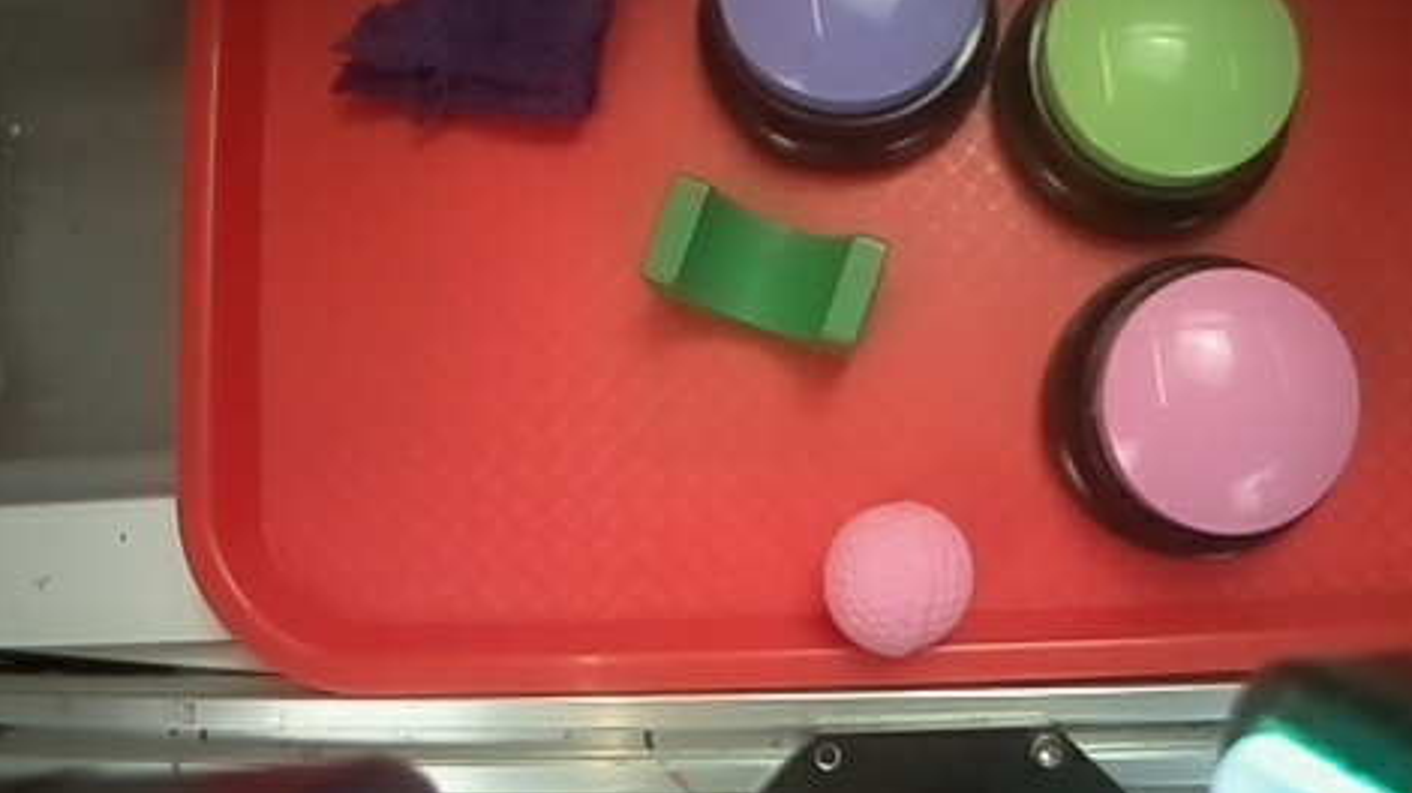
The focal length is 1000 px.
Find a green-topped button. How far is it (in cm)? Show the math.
Position in the image: (1164, 64)
Endpoints: (1045, 4), (1287, 125)
Apparent size = √((1287 − 1045)² + (125 − 4)²) = 271 px
Real size ≈ 7.8 cm
Depth = focal length × real size / apparent size = 1000 × 7.8 / 271 = 28.8 cm
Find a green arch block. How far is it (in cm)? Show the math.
Position in the image: (758, 265)
Endpoints: (743, 324), (777, 225)
Apparent size = √((777 − 743)² + (324 − 225)²) = 105 px
Real size ≈ 3.1 cm
Depth = focal length × real size / apparent size = 1000 × 3.1 / 105 = 29.5 cm
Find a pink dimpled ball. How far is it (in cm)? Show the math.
Position in the image: (896, 581)
Endpoints: (899, 503), (899, 656)
Apparent size = 656 − 503 = 153 px
Real size ≈ 4.3 cm
Depth = focal length × real size / apparent size = 1000 × 4.3 / 153 = 28.1 cm
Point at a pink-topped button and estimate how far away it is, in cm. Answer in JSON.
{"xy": [1227, 404], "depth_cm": 27.4}
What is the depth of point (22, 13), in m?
0.315
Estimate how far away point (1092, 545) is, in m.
0.305
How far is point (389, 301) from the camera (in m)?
0.301
